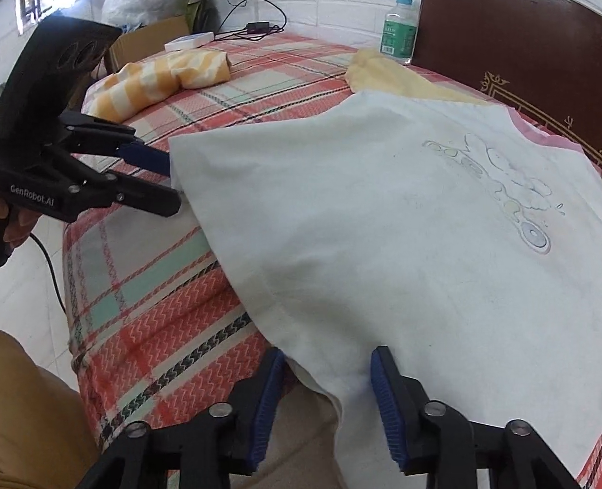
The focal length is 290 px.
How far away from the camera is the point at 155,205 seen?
0.17 metres

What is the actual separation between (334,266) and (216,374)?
0.08m

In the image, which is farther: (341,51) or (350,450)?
(341,51)

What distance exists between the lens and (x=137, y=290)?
154 millimetres

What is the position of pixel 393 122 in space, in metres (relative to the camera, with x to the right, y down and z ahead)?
(0.083, -0.116, 0.246)

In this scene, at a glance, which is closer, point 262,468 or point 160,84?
point 262,468

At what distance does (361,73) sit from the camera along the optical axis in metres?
0.32

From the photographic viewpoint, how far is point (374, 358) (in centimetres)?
10.4

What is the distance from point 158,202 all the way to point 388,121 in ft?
0.67

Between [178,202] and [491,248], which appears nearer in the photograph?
[491,248]

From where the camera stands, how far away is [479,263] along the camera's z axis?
146mm

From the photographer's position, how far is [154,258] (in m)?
0.17

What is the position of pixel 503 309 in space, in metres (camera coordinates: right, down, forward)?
(0.108, 0.033, 0.126)

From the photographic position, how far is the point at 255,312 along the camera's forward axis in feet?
0.45

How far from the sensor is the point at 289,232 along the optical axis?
16.1cm

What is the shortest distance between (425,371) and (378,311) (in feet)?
0.12

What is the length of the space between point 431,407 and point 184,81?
0.47 metres

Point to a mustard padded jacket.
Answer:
[10,420]
